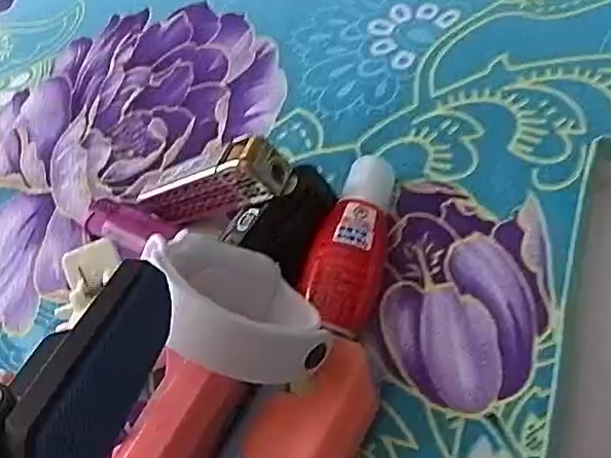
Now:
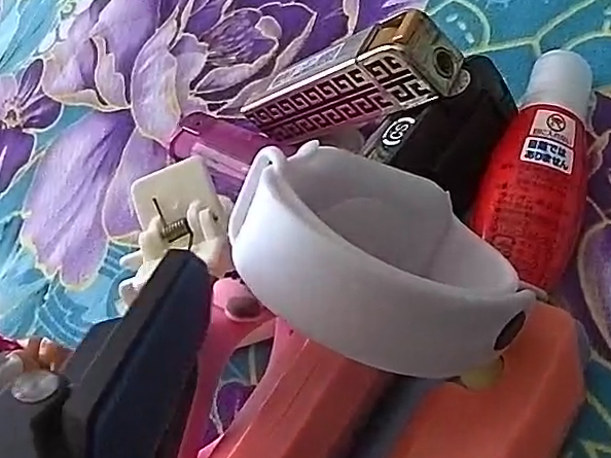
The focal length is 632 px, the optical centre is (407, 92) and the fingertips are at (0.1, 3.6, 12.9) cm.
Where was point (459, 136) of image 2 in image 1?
[289, 223]
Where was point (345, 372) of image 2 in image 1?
[210, 381]
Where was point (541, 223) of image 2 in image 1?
[346, 285]
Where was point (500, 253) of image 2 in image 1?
[313, 305]
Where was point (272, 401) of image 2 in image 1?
[162, 403]
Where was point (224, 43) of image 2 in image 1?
[124, 140]
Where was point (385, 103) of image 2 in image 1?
[238, 198]
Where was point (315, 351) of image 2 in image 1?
[190, 368]
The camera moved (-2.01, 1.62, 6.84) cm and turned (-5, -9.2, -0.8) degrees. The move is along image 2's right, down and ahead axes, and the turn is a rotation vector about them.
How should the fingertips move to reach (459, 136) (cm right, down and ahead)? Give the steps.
Same point in image 1: (289, 223)
Lens distortion: small
Without the rotation = (289, 223) rotated by (5, 9.2, 0.8) degrees = (391, 164)
Shift in x = 391 − 459 = -68 px
Pixels from centre = 391 − 407 = -16 px
Depth = (focal length × move right − pixels from centre × move ahead) ÷ shift = (632 × (-2.01) − (-16) × 6.84) ÷ (-68) = (-1270.32 − (-109.44)) ÷ (-68) = -1160.88 ÷ (-68) = 17.1 cm
Right of the camera = (x − centre x) × depth ÷ focal length = (459 − 407) × 17.1 ÷ 632 = 1.4 cm
Down from the camera = (y − centre y) × depth ÷ focal length = (136 − 92) × 17.1 ÷ 632 = 1.2 cm
From the fingertips = (right, down, depth) − fingertips = (1.4, 1.2, 17.1) − (0.1, 3.6, 12.9) = (1.3, -2.4, 4.2) cm
Is that point where the fingertips would close? no
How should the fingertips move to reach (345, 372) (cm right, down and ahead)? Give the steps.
Same point in image 1: (210, 381)
Lens distortion: too large to triangulate
Depth by eye ≈ 11.8 cm
Right of the camera ≈ -1.3 cm
Down from the camera ≈ 5.6 cm
From the fingertips = (right, down, depth) − fingertips = (-1.3, 5.6, 11.8) − (0.1, 3.6, 12.9) = (-1.4, 2.0, -1.1) cm
Is that point where the fingertips would close? maybe
